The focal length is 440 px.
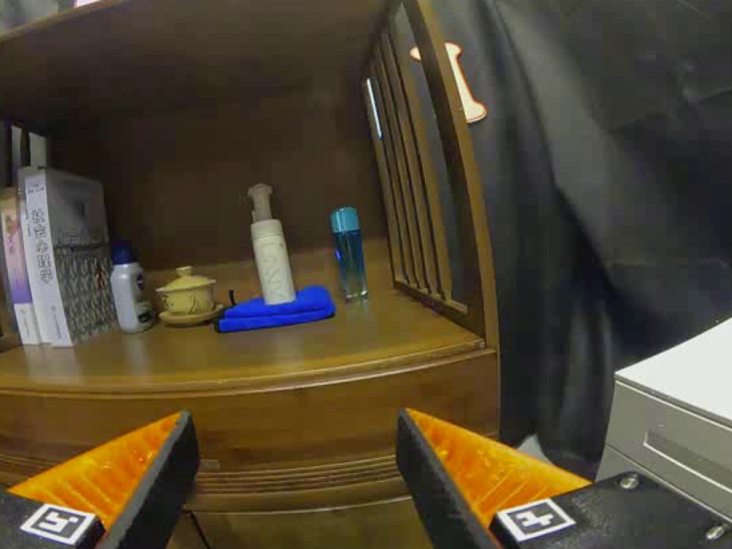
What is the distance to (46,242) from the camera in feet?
1.39

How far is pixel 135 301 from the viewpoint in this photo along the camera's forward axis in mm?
520

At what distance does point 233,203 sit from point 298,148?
146 millimetres

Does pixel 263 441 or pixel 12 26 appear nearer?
pixel 263 441

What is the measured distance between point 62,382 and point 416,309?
0.38m

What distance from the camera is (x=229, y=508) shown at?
319 millimetres

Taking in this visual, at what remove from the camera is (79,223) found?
0.50 meters

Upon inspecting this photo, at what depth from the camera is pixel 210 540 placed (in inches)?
12.82

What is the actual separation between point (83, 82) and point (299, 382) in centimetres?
48.8

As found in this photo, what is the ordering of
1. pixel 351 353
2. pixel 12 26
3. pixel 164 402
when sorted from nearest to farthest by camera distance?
pixel 164 402 < pixel 351 353 < pixel 12 26

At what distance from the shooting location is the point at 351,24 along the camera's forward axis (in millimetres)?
430

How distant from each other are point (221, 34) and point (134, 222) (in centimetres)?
38.6

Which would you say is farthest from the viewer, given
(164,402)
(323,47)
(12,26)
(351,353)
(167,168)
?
(12,26)

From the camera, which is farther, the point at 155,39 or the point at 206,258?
the point at 206,258

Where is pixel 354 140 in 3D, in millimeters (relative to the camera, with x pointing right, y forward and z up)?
(-14, 678, 246)

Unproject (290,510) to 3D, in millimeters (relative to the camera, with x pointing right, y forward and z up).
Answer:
(-55, 326, -239)

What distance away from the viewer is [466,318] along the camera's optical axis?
36.9 cm

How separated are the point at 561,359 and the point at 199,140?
3.688ft

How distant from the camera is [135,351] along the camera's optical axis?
0.42 metres

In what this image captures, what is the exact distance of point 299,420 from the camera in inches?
12.53

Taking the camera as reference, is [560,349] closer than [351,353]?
No

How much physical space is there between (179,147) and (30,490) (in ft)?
2.21

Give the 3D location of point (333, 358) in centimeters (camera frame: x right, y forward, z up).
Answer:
(-2.5, 35.6, -8.0)
